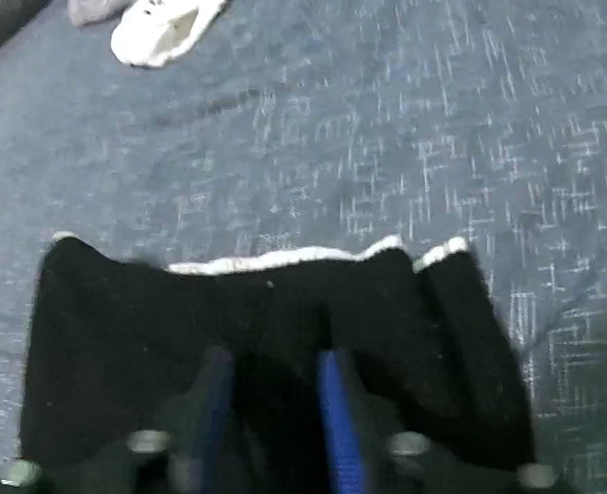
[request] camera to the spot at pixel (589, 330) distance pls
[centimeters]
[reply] 13.4 cm
